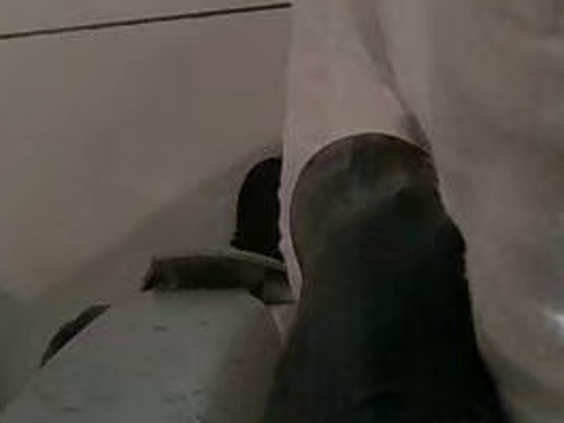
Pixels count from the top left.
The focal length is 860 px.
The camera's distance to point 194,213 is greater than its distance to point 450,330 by 56.2 cm.
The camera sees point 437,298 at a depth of 6.4 cm.
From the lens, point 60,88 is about 60.7 cm away.
